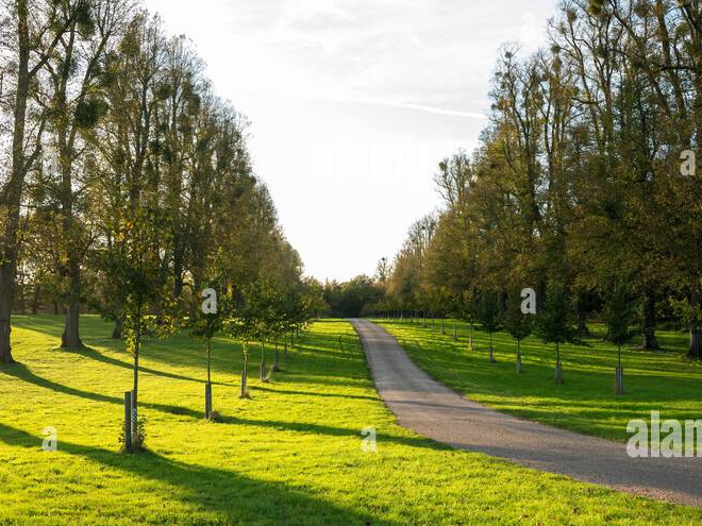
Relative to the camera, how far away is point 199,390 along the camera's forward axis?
73.3ft

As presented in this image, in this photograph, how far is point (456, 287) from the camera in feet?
171

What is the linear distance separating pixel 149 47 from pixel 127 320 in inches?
1015

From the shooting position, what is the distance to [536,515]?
8.44 metres

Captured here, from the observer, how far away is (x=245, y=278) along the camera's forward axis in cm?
4091

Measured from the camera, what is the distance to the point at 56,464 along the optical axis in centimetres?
1133

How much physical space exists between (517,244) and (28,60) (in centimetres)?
2892

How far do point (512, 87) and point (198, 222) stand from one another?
76.8ft

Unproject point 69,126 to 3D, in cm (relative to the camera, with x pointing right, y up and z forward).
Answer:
(-1140, 560, 2671)

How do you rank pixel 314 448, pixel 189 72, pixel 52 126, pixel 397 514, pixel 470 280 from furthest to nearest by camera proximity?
pixel 470 280 → pixel 189 72 → pixel 52 126 → pixel 314 448 → pixel 397 514

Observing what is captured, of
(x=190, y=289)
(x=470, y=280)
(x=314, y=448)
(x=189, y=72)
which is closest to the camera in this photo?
(x=314, y=448)

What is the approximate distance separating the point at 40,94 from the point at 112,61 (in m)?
3.27

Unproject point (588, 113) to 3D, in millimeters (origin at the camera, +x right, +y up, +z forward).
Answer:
(14733, 9323, 39559)

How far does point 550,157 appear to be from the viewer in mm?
43894

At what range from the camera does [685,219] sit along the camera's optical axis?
1021 inches

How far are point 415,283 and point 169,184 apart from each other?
44.3 m

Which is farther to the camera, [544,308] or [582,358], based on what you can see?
[582,358]

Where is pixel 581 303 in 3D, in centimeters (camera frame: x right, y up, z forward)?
(1785, -301, 5058)

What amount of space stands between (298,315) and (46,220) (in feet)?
45.6

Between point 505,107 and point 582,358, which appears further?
point 505,107

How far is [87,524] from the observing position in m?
7.99

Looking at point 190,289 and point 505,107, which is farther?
point 505,107

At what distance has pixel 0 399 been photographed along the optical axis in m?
19.5
